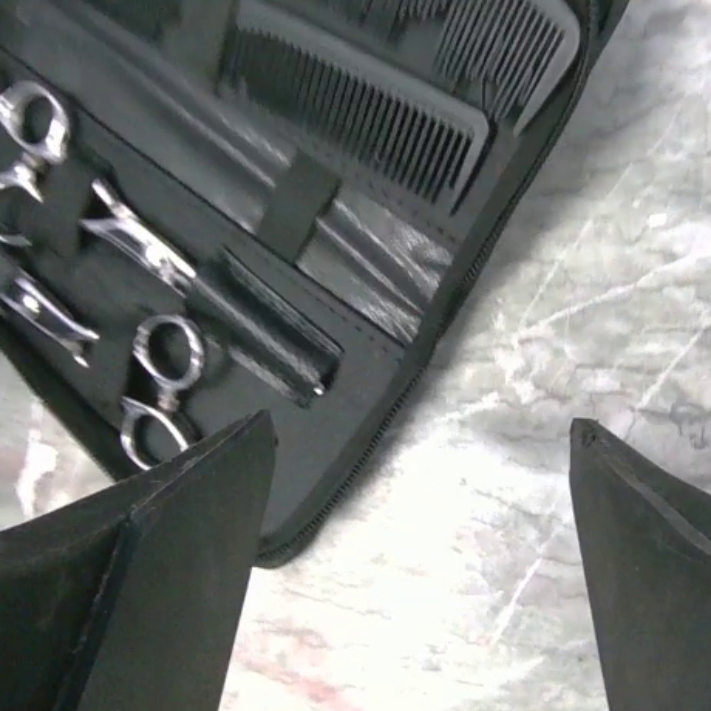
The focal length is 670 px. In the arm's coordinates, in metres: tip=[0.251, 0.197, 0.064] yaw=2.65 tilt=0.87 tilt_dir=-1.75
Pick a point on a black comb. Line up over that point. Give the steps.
Black comb: at (379, 115)
Spot straight below the gripper: (487, 401)
Error right in the picture ~ -0.023 m
Error up in the picture ~ 0.079 m
Picture right, in the arm's axes = (cos(yaw), sin(yaw)) = (cos(2.65), sin(2.65)) = (-0.882, 0.472)
Picture up, in the arm's axes = (-sin(yaw), cos(yaw)) = (-0.472, -0.882)
Move = error right * picture right + error up * picture up = -0.023 * (-0.882, 0.472) + 0.079 * (-0.472, -0.882) = (-0.017, -0.081) m
Goal = tip + move = (0.251, 0.197) + (-0.017, -0.081) = (0.234, 0.116) m
Length of the move = sqrt((-0.017)**2 + (-0.081)**2) = 0.083 m
Already lined up (within 0.02 m)? 0.083 >= 0.02, so no
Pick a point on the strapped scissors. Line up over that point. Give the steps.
Strapped scissors: at (173, 385)
Spot straight below the gripper: (487, 401)
Error right in the picture ~ -0.100 m
Error up in the picture ~ 0.003 m
Picture right, in the arm's axes = (cos(yaw), sin(yaw)) = (cos(2.65), sin(2.65)) = (-0.882, 0.472)
Picture up, in the arm's axes = (-sin(yaw), cos(yaw)) = (-0.472, -0.882)
Move = error right * picture right + error up * picture up = -0.100 * (-0.882, 0.472) + 0.003 * (-0.472, -0.882) = (0.087, -0.050) m
Goal = tip + move = (0.251, 0.197) + (0.087, -0.050) = (0.338, 0.147) m
Length of the move = sqrt(0.087**2 + (-0.050)**2) = 0.100 m
Already lined up (within 0.02 m)? 0.100 >= 0.02, so no
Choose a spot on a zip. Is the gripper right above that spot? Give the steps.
Zip: at (274, 558)
Spot straight below the gripper: (487, 401)
Error right in the picture ~ -0.070 m
Error up in the picture ~ -0.054 m
Picture right, in the arm's axes = (cos(yaw), sin(yaw)) = (cos(2.65), sin(2.65)) = (-0.882, 0.472)
Picture up, in the arm's axes = (-sin(yaw), cos(yaw)) = (-0.472, -0.882)
Move = error right * picture right + error up * picture up = -0.070 * (-0.882, 0.472) + (-0.054) * (-0.472, -0.882) = (0.087, 0.015) m
Goal = tip + move = (0.251, 0.197) + (0.087, 0.015) = (0.338, 0.212) m
Length of the move = sqrt(0.087**2 + 0.015**2) = 0.088 m
Lined up (within 0.02 m)? 0.088 >= 0.02, so no
